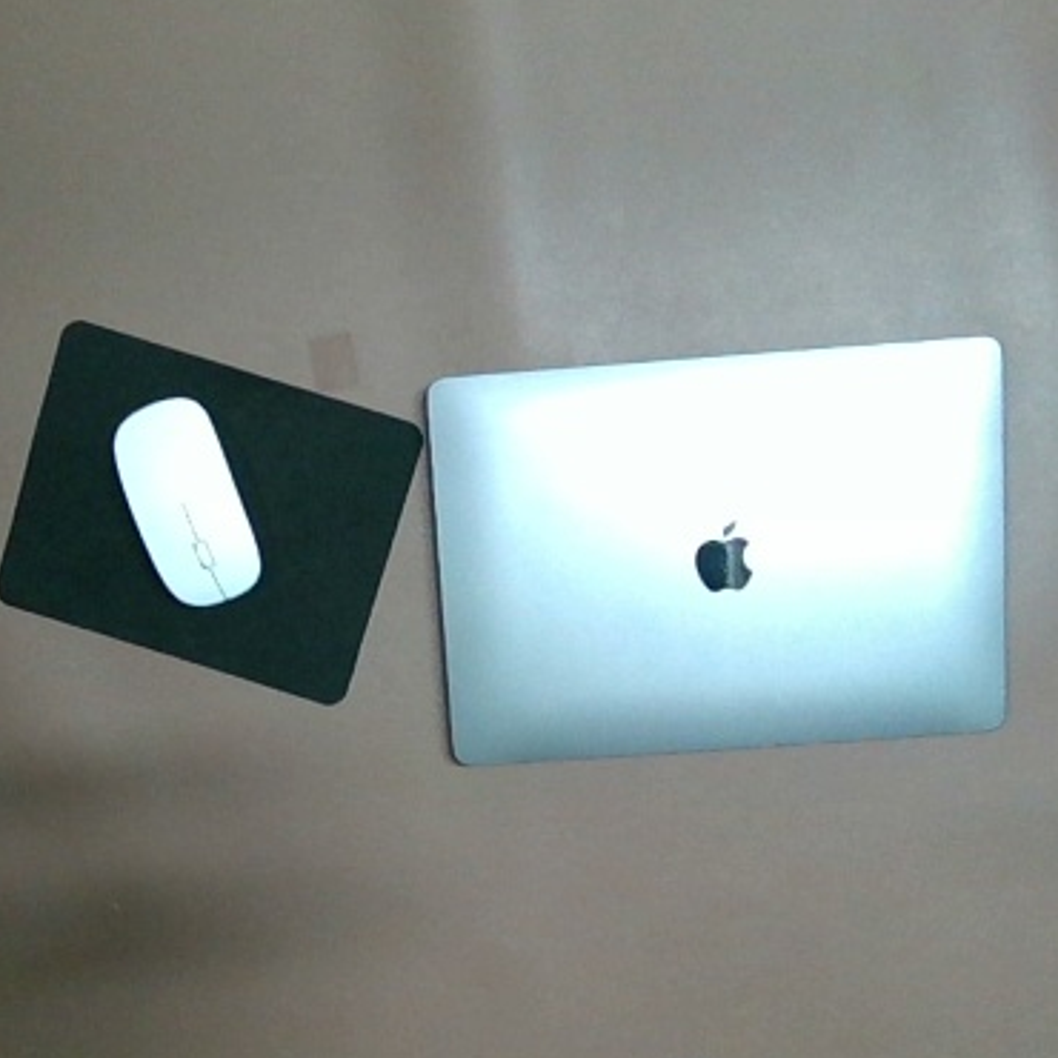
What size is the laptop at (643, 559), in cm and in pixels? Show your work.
Real span ≈ 30.1 cm
Edges: (441, 575), (1002, 532)
Span in pixels = √((1002 - 441)² + (575 - 532)²) = 563 px
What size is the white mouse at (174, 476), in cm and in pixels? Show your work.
Real span ≈ 11.0 cm
Edges: (149, 408), (222, 600)
Span in pixels = √((222 - 149)² + (600 - 408)²) = 205 px
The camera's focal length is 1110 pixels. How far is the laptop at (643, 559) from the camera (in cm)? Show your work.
Depth = focal length × real span / span in pixels = 1110 × 30.1 / 563 = 59.3 cm
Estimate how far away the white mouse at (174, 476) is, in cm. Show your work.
Depth = focal length × real span / span in pixels = 1110 × 11.0 / 205 = 59.6 cm
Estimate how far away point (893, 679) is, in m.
0.60
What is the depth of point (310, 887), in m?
0.64
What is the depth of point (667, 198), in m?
0.58
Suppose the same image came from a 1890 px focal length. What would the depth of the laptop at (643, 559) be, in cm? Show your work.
Depth = focal length × real span / span in pixels = 1890 × 30.1 / 563 = 101.0 cm
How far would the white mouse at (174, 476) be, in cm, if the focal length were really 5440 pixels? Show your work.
Depth = focal length × real span / span in pixels = 5440 × 11.0 / 205 = 291.9 cm
